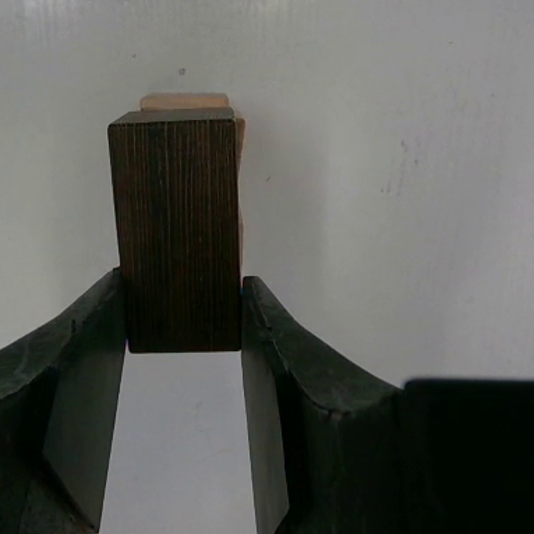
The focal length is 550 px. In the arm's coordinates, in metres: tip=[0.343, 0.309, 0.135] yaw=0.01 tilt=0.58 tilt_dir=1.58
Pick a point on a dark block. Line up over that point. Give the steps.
Dark block: at (177, 214)
Where the gripper would land: (183, 285)
Error right in the picture ≈ -0.001 m
Error up in the picture ≈ 0.023 m
Picture right, in the arm's axes = (cos(yaw), sin(yaw)) = (cos(0.01), sin(0.01)) = (1.000, 0.010)
Picture up, in the arm's axes = (-sin(yaw), cos(yaw)) = (-0.010, 1.000)
Move = error right × picture right + error up × picture up = -0.001 × (1.000, 0.010) + 0.023 × (-0.010, 1.000) = (-0.001, 0.023) m
New position = tip + move = (0.343, 0.309) + (-0.001, 0.023) = (0.342, 0.332) m
Distance to move = √((-0.001)² + 0.023²) = 0.023 m
Lined up before moving (within 0.02 m)? 0.023 ≥ 0.02, so no
